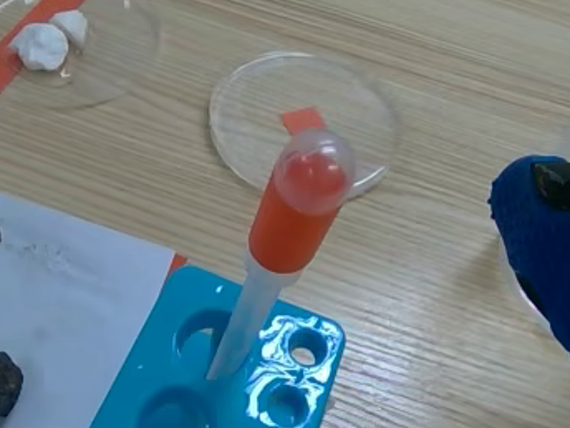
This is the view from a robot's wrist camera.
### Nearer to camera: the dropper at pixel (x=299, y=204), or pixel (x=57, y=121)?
The dropper at pixel (x=299, y=204).

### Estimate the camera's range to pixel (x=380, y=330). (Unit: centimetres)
25.7 cm.

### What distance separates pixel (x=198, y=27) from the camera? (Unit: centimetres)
34.0 cm.

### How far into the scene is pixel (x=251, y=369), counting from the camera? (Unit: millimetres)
167 mm.

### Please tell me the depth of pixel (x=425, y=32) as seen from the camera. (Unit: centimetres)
36.0 cm.

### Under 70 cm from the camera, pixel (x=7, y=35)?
Yes.

